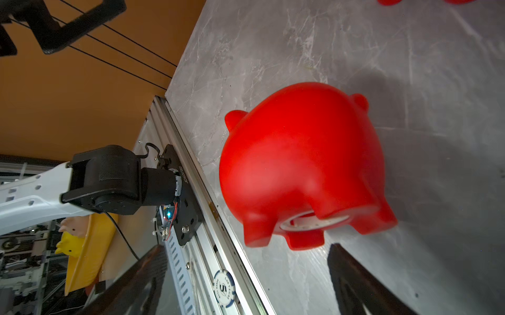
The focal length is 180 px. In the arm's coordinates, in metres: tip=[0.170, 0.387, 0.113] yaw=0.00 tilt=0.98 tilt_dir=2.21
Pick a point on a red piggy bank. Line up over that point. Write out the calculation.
Red piggy bank: pixel (302, 163)
Where the gripper would land: (294, 241)
Offset right in the image ~ 0.032 m
Offset up in the image ~ 0.043 m
Image right, in the arm's axes = (cos(yaw), sin(yaw)) = (cos(0.00), sin(0.00)) = (1.000, 0.000)
Image up, in the arm's axes = (-sin(yaw), cos(yaw)) = (0.000, 1.000)
Move = offset right * image right + offset up * image up = 0.032 * (1.000, 0.000) + 0.043 * (0.000, 1.000) = (0.032, 0.043) m
Target = tip + move = (0.170, 0.387) + (0.032, 0.043) = (0.202, 0.430) m
Distance to move = sqrt(0.032**2 + 0.043**2) = 0.054 m
Lined up to begin with (within 0.02 m)? 0.054 >= 0.02, so no
